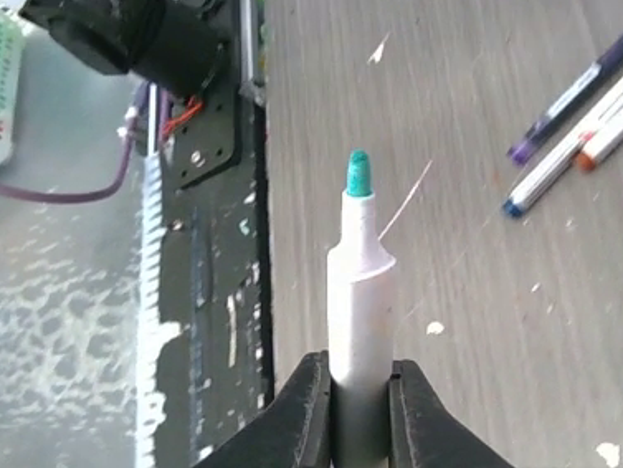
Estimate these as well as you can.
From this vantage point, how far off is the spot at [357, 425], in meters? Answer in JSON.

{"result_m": 0.127}

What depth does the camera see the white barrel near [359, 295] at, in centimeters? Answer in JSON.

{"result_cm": 11.5}

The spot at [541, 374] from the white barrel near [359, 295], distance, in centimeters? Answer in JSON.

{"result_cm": 20.3}

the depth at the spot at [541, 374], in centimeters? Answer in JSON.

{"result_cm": 28.6}

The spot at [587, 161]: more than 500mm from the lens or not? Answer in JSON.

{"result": false}

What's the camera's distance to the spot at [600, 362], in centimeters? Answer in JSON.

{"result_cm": 26.9}

